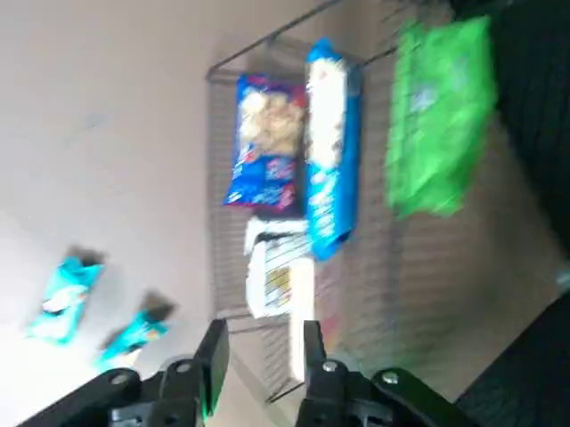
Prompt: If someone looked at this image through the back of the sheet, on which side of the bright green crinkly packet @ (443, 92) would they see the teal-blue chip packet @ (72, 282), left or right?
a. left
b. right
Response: b

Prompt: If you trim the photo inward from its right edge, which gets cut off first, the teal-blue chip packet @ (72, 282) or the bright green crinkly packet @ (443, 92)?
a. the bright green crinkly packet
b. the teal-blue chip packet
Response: a

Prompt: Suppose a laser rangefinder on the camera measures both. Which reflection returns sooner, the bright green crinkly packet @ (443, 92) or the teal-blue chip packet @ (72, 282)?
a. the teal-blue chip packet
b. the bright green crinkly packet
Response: b

